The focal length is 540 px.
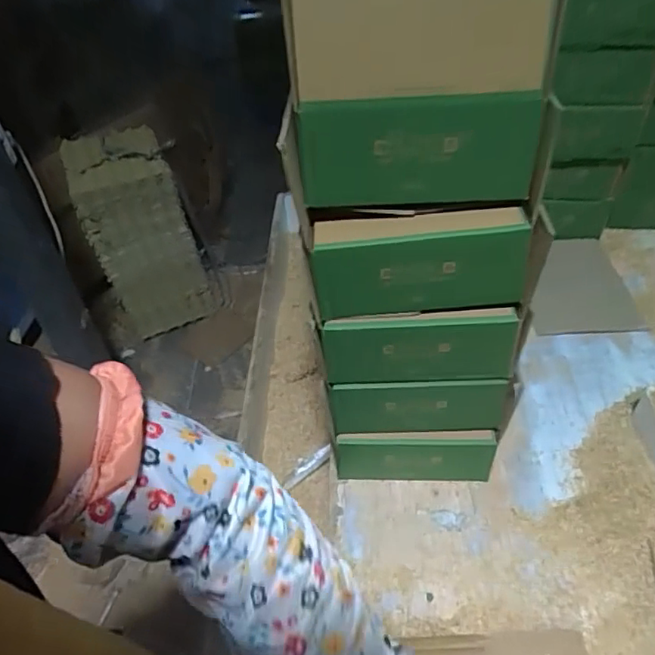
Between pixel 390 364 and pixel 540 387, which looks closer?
pixel 390 364

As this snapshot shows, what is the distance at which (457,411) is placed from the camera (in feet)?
1.939

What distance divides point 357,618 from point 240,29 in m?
2.201

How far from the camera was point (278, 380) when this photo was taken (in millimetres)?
955

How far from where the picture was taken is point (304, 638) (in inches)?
11.00

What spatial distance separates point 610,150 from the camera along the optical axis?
2.762 ft

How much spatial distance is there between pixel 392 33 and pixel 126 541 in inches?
17.69

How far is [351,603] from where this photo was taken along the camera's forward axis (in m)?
0.302

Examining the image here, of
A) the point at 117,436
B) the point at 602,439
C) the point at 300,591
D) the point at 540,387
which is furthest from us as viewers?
the point at 540,387

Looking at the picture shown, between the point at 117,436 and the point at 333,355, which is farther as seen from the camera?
the point at 333,355

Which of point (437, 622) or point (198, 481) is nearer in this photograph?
point (198, 481)

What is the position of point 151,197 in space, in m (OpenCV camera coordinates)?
(-0.488, -0.363, 1.495)

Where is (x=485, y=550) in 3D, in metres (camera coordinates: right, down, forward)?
(0.178, 0.251, 0.611)

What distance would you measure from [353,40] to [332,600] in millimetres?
474

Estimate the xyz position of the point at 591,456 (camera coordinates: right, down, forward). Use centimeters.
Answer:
(33.1, 16.1, 67.1)

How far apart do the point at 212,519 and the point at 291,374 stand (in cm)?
67.3

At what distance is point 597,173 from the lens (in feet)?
2.855

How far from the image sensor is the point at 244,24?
199.0 cm

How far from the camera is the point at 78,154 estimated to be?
5.132 ft

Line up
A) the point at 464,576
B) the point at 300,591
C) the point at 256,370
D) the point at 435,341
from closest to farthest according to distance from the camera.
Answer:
the point at 300,591
the point at 435,341
the point at 464,576
the point at 256,370

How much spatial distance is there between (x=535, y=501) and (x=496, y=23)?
20.41 inches

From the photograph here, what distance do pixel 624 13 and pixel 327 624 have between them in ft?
2.733

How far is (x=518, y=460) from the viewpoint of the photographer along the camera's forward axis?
0.680 meters
